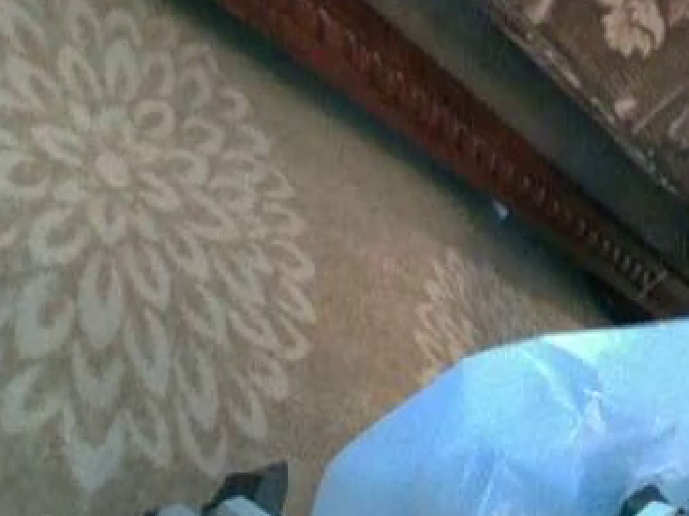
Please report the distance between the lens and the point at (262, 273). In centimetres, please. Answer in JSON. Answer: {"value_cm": 65.8}
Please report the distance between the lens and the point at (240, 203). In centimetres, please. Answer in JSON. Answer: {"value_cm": 68.4}
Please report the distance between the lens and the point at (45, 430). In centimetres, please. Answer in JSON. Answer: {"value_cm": 44.8}
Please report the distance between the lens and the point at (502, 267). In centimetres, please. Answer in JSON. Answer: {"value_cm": 103.8}
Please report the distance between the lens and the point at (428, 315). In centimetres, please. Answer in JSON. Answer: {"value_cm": 83.0}
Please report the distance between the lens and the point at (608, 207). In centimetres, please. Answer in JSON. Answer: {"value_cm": 101.5}
